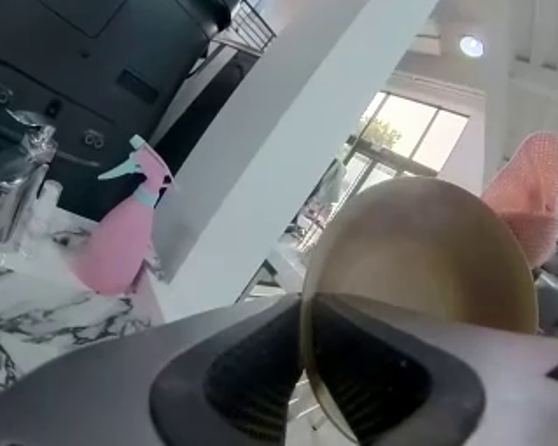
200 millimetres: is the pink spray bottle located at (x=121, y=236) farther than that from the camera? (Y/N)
Y

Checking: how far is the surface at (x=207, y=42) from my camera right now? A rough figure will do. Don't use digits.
five hundred ninety-eight millimetres

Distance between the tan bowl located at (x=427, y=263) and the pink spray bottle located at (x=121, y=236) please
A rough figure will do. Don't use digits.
three hundred forty-two millimetres

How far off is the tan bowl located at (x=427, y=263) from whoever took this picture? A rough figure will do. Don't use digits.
one hundred thirty-seven millimetres

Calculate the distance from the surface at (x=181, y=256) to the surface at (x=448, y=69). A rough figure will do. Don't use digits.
five thousand six hundred twenty-three millimetres

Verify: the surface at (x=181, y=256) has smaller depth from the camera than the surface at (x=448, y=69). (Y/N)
Y

